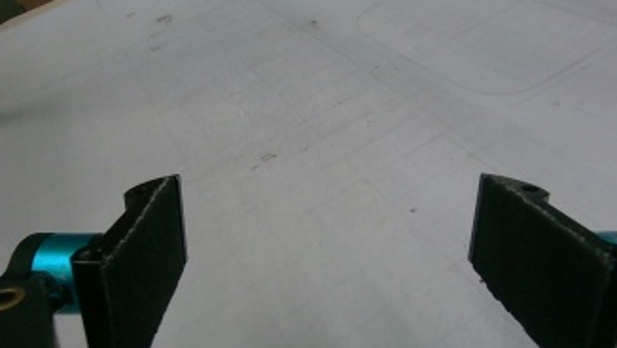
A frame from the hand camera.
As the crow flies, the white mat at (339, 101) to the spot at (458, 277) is 5.0 inches.
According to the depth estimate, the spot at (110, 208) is 8.7 inches from the camera.
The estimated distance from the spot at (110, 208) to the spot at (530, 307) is 8.2 inches.
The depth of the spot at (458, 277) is 6.3 inches.
